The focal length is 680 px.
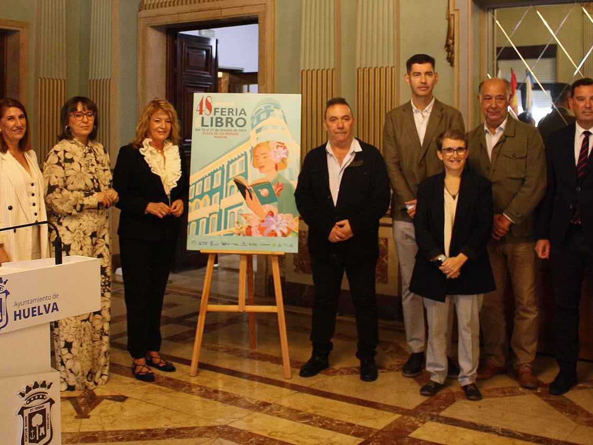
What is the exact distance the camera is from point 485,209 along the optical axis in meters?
3.67

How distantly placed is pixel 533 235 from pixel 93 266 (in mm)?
2590

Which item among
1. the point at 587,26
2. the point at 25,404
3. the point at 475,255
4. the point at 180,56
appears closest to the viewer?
the point at 25,404

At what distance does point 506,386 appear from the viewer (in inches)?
153

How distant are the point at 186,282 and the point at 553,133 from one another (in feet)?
14.0

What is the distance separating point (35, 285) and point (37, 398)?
0.35 meters

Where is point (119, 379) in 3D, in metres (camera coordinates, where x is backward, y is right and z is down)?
(-4.06, -1.06, 0.94)

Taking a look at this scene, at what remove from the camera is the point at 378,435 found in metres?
3.19

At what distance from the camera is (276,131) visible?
415 cm

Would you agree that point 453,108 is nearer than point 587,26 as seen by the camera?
Yes

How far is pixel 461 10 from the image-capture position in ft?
16.4

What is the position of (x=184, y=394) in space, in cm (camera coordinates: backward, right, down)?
(-378, -63, 96)

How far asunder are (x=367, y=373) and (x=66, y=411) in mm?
1688

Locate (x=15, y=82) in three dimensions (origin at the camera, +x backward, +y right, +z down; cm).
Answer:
(-712, -295, -146)

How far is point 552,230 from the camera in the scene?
375cm

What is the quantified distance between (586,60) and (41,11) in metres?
5.40

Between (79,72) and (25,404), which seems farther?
(79,72)

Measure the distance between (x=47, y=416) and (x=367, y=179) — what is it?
2356 millimetres

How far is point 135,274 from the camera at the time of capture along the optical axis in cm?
401

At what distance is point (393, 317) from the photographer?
5440 mm

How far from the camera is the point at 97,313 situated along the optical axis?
3.99 meters

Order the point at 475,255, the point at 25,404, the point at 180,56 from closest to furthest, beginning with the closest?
the point at 25,404 < the point at 475,255 < the point at 180,56

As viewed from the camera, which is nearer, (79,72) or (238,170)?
(238,170)
